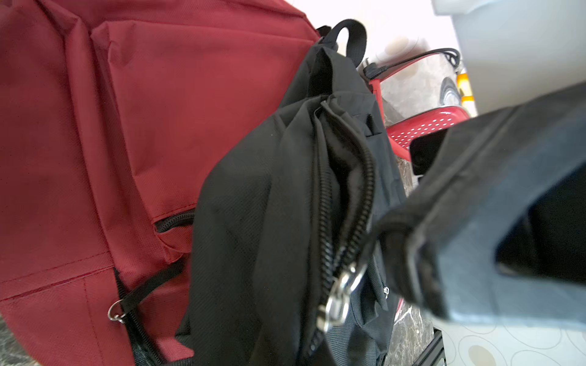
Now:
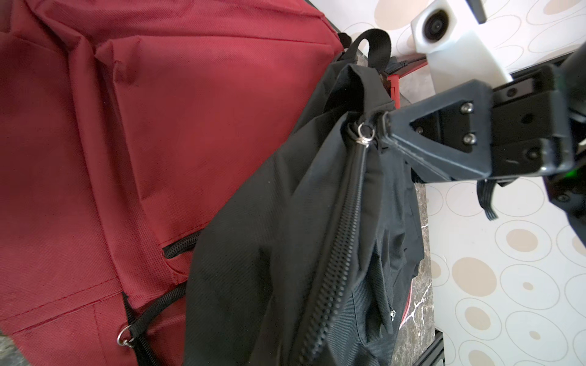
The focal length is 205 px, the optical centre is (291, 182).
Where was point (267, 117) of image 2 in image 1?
[256, 104]
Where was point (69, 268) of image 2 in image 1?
[60, 238]
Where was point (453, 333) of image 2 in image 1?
[452, 330]
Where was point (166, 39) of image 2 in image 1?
[158, 26]
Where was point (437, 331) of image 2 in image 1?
[435, 330]
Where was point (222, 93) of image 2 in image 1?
[212, 79]
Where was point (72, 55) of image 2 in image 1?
[69, 36]
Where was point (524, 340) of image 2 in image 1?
[519, 330]
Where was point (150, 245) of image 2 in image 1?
[143, 222]
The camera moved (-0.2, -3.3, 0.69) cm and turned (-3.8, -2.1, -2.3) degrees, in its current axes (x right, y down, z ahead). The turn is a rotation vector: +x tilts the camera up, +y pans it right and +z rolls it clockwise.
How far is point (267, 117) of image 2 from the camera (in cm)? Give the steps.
In image 1: (256, 104)
Lens distortion: small
With the camera's turn undone = (256, 104) rotated by (3.8, 2.1, 2.3) degrees = (266, 87)
Shift in y = 87 - 117 = -30 px
Pixels from centre = 87 - 182 = -95 px
Depth = (focal length * move down - pixels from centre * move ahead) / shift = (205 * (-3.3) - (-95) * 0.69) / (-30) = (-676.5 - (-65.55)) / (-30) = -610.95 / (-30) = 20.4 cm
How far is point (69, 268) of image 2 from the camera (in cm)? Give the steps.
In image 1: (60, 238)
Lens distortion: small
With the camera's turn undone = (60, 238) rotated by (3.8, 2.1, 2.3) degrees = (78, 213)
Shift in y = 213 - 268 = -55 px
Pixels from centre = 213 - 182 = 31 px
Depth = (focal length * move down - pixels from centre * move ahead) / shift = (205 * (-3.3) - 31 * 0.69) / (-55) = (-676.5 - 21.39) / (-55) = -697.89 / (-55) = 12.7 cm
